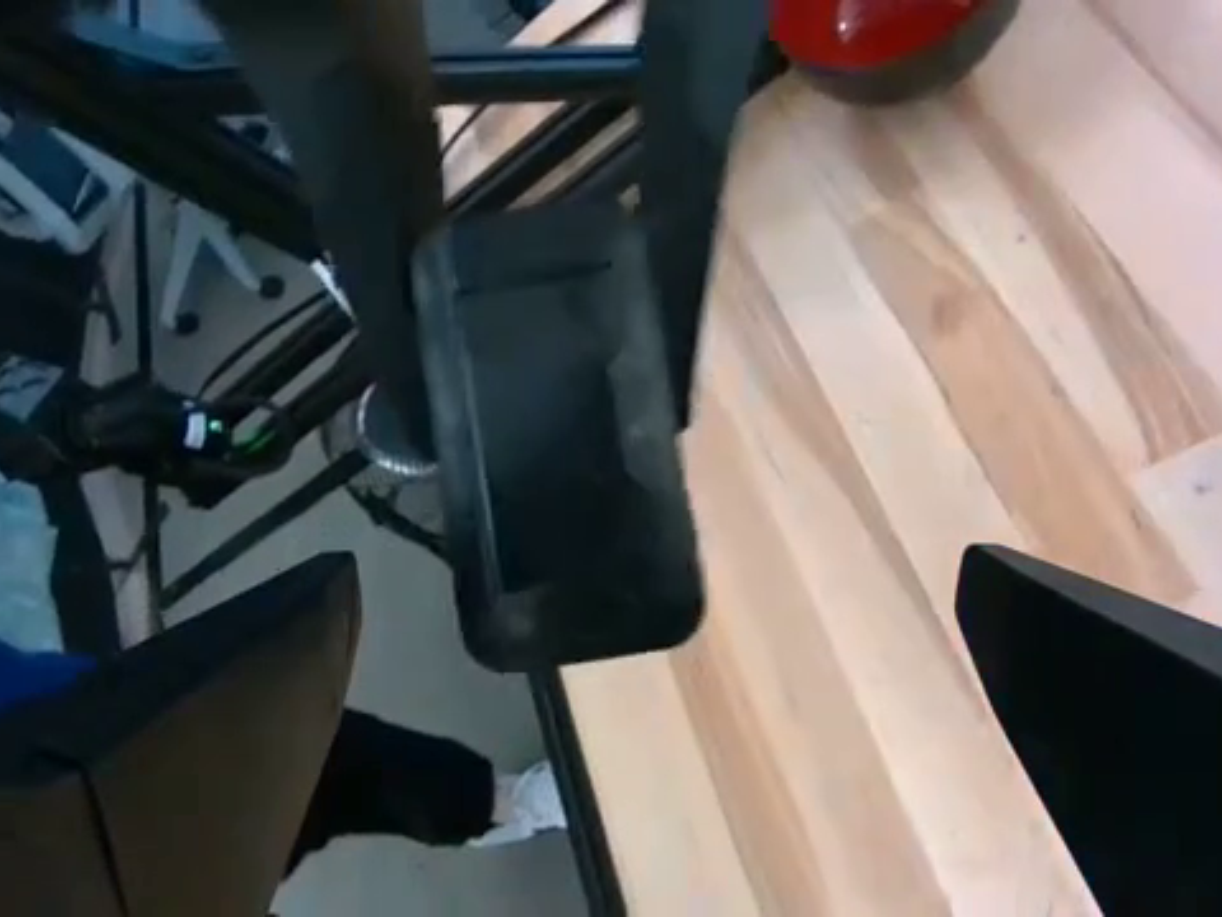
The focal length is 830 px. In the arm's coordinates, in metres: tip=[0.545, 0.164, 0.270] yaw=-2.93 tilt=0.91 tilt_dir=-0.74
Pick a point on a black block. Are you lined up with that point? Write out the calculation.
Black block: pixel (553, 436)
Where the gripper would land if lowered vertically: (682, 595)
Error right in the picture ≈ -0.004 m
Error up in the picture ≈ 0.016 m
Picture right, in the arm's axes = (cos(yaw), sin(yaw)) = (cos(-2.93), sin(-2.93)) = (-0.978, -0.210)
Picture up, in the arm's axes = (-sin(yaw), cos(yaw)) = (0.210, -0.978)
Move = error right × picture right + error up × picture up = -0.004 × (-0.978, -0.210) + 0.016 × (0.210, -0.978) = (0.007, -0.015) m
Goal = tip + move = (0.545, 0.164) + (0.007, -0.015) = (0.552, 0.149) m
Distance to move = √(0.007² + (-0.015)²) = 0.017 m
Lined up (within 0.02 m)? 0.017 < 0.02, so yes
